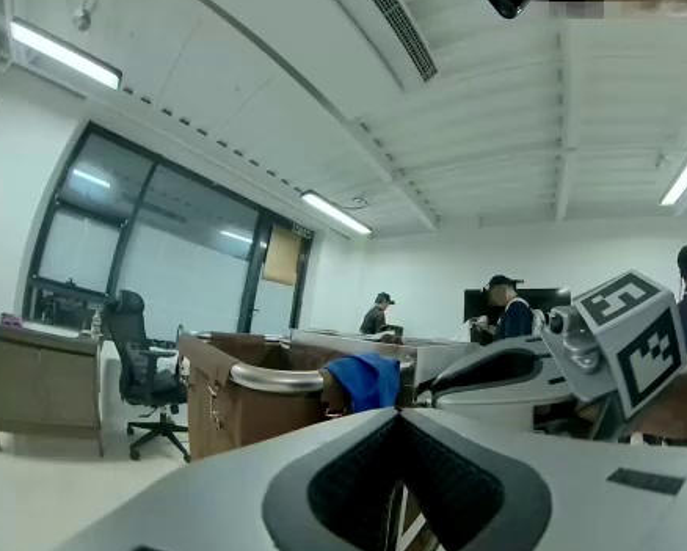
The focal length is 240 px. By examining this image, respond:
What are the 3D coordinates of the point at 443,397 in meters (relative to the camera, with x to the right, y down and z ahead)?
(0.076, 0.099, 0.163)

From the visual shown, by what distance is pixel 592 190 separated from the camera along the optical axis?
1.842 m

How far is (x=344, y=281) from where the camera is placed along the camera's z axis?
4376 millimetres

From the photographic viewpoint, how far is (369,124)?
2169 millimetres

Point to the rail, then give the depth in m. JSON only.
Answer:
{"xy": [276, 379], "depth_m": 0.261}

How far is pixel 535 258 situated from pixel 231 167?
13.975ft

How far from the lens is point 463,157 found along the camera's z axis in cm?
222.3

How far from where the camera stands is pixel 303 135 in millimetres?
2484

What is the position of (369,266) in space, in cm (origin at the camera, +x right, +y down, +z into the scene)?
(46.2, -17.5, 430.4)

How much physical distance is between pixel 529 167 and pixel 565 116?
0.842 meters

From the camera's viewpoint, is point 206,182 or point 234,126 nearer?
point 234,126

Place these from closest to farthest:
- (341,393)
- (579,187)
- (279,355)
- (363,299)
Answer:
1. (341,393)
2. (279,355)
3. (579,187)
4. (363,299)

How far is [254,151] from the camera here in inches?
113.01

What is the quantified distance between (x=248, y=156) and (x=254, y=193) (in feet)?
2.052

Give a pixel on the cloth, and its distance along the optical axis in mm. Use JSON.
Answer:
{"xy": [363, 380], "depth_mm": 277}

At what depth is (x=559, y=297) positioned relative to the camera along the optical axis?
6.785 feet

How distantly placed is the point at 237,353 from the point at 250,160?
321.1 centimetres

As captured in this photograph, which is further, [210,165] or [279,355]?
[210,165]

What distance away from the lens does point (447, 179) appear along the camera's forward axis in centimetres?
267.2
